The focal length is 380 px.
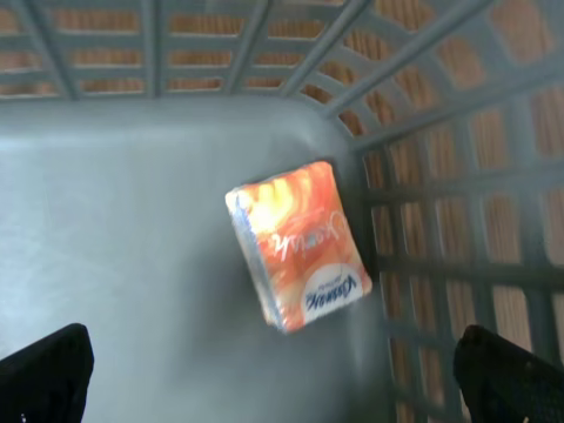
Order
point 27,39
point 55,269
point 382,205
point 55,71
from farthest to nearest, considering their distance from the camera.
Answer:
point 382,205 > point 55,269 > point 55,71 > point 27,39

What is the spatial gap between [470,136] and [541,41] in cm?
4.0

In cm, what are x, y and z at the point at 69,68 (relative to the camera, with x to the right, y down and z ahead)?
(-8.4, -5.6, 14.7)

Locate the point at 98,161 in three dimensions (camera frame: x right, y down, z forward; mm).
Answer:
(-90, -24, 182)

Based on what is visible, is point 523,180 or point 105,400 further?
point 105,400

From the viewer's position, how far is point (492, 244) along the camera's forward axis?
15.0 cm

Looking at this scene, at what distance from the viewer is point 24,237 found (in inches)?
6.74

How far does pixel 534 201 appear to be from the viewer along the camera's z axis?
0.13 meters

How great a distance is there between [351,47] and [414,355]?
15.4 centimetres

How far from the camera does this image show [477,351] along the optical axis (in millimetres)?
89

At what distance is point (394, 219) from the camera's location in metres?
0.20

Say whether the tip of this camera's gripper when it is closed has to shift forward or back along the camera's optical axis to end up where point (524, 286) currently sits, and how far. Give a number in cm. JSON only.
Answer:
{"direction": "forward", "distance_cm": 4.7}

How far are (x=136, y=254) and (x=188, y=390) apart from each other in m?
0.07

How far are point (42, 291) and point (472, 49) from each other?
0.21 m

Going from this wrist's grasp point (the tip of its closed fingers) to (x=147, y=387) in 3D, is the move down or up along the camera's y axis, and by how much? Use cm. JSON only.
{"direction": "down", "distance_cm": 5.2}

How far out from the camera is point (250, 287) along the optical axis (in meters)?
0.20

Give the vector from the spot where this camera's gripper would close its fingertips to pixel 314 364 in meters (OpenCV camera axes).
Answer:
(0.022, 0.051, 0.116)

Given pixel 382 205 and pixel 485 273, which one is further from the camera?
pixel 382 205

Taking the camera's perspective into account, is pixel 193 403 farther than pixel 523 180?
Yes

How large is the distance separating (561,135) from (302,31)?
9.7 cm

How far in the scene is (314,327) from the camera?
0.21 meters

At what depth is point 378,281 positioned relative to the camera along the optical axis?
213 mm

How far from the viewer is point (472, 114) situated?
147mm

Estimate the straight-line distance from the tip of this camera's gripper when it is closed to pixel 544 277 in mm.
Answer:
104

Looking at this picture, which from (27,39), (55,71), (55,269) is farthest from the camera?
(55,269)

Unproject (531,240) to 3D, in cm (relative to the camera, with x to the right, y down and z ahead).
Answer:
(8.8, 1.0, 13.7)

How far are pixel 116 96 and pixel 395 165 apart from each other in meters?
0.14
